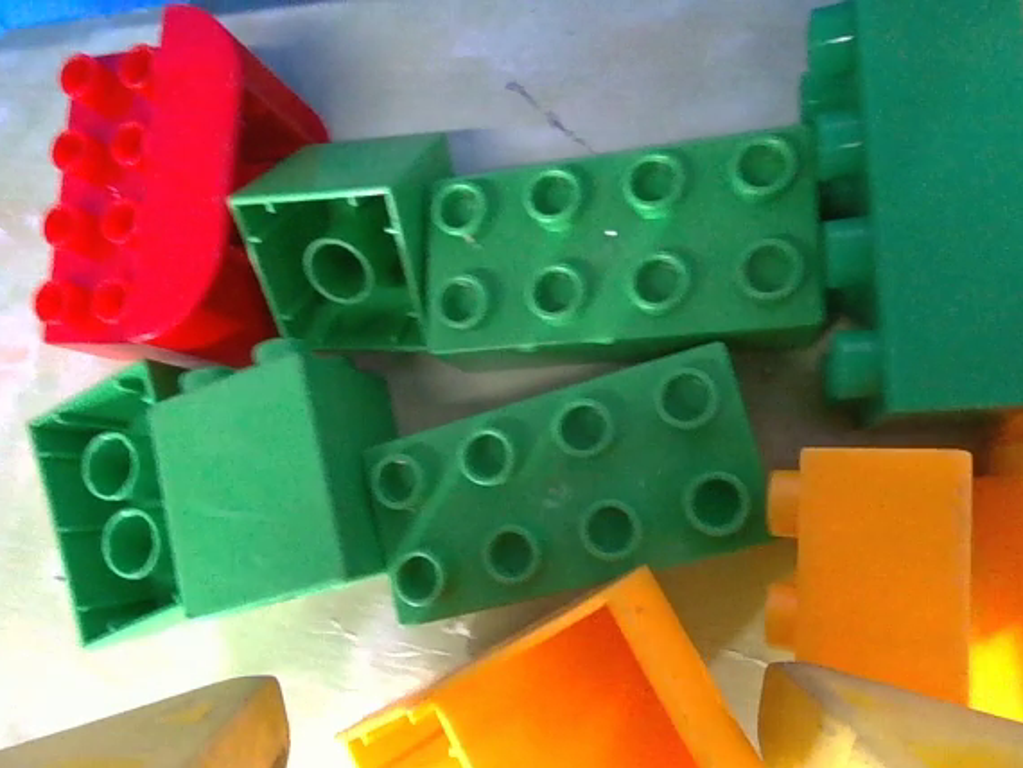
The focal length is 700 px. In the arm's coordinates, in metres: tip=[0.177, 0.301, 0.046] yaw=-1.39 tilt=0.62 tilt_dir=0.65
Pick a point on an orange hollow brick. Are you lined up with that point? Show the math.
Orange hollow brick: pixel (560, 736)
Spot straight below the gripper: (536, 694)
Error right in the image ≈ 0.002 m
Error up in the image ≈ -0.005 m
Image right, in the arm's axes = (cos(yaw), sin(yaw)) = (cos(-1.39), sin(-1.39)) = (0.180, -0.984)
Image up, in the arm's axes = (-sin(yaw), cos(yaw)) = (0.984, 0.180)
Move = error right × image right + error up × image up = 0.002 × (0.180, -0.984) + (-0.005) × (0.984, 0.180) = (-0.005, -0.003) m
Goal = tip + move = (0.177, 0.301) + (-0.005, -0.003) = (0.172, 0.298) m
Length of the move = √((-0.005)² + (-0.003)²) = 0.006 m
Lined up (within 0.02 m)? 0.006 < 0.02, so yes
